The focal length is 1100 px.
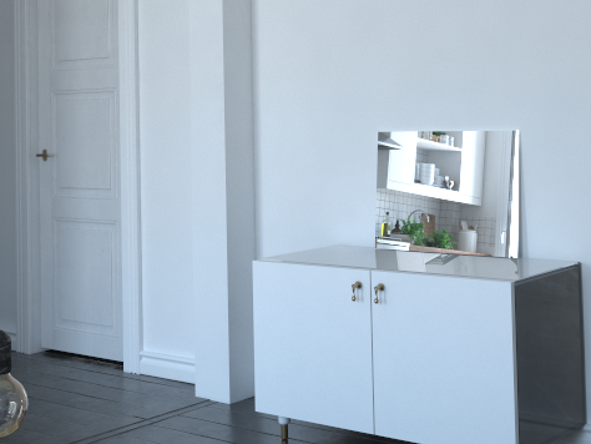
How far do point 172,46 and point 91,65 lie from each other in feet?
2.34

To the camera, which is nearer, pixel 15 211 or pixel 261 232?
pixel 261 232

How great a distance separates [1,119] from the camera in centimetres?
656

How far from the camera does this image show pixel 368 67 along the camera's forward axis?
4805mm

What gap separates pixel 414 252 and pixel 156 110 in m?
1.72

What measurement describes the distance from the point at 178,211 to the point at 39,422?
3.99 feet

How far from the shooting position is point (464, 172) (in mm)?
4512

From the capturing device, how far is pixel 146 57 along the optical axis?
5.72m

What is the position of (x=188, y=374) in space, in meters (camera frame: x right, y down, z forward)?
(-0.53, 0.75, 5.66)

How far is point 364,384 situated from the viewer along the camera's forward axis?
14.0ft

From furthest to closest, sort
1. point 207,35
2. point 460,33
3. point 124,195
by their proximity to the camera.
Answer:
point 124,195
point 207,35
point 460,33

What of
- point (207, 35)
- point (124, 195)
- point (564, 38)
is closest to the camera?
point (564, 38)

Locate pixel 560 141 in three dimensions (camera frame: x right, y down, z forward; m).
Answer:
(1.03, -0.31, 4.24)

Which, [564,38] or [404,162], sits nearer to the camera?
[564,38]

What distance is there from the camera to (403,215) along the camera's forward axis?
4.71 metres

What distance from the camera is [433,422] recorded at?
13.4 ft

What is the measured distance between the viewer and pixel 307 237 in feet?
16.8

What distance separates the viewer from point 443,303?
4001 mm

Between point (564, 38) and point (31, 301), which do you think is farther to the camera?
point (31, 301)

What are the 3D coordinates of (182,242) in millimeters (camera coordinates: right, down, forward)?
(-567, 97, 5651)

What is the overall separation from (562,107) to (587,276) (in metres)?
0.65

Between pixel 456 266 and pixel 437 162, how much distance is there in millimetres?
1827

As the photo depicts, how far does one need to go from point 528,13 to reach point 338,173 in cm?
118
